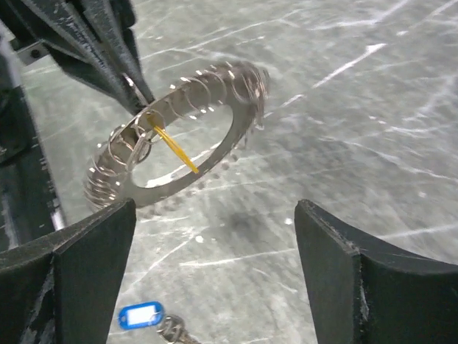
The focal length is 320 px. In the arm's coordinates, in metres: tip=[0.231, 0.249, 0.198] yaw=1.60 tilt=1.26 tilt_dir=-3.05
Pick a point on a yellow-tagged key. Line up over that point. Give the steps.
Yellow-tagged key: pixel (160, 132)
Spot straight below the gripper: (262, 252)
Gap right in the image ≈ -0.030 m
Gap up in the image ≈ 0.041 m
Image right, in the arm's axes = (cos(yaw), sin(yaw)) = (cos(1.60), sin(1.60)) = (-0.029, 1.000)
Image up, in the arm's axes = (-sin(yaw), cos(yaw)) = (-1.000, -0.029)
Move = gap right · image right + gap up · image up = -0.030 · (-0.029, 1.000) + 0.041 · (-1.000, -0.029) = (-0.040, -0.031) m
Goal = tip + move = (0.231, 0.249) + (-0.040, -0.031) = (0.191, 0.218) m
Length of the move = √((-0.040)² + (-0.031)²) = 0.051 m
Lined up already (within 0.02 m)? 0.051 ≥ 0.02, so no
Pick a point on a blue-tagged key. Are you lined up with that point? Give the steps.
Blue-tagged key: pixel (140, 316)
Spot straight below the gripper: (262, 252)
Gap right in the image ≈ -0.126 m
Gap up in the image ≈ -0.059 m
Image right, in the arm's axes = (cos(yaw), sin(yaw)) = (cos(1.60), sin(1.60)) = (-0.029, 1.000)
Image up, in the arm's axes = (-sin(yaw), cos(yaw)) = (-1.000, -0.029)
Move = gap right · image right + gap up · image up = -0.126 · (-0.029, 1.000) + (-0.059) · (-1.000, -0.029) = (0.063, -0.124) m
Goal = tip + move = (0.231, 0.249) + (0.063, -0.124) = (0.294, 0.125) m
Length of the move = √(0.063² + (-0.124)²) = 0.139 m
Lined up (within 0.02 m)? 0.139 ≥ 0.02, so no
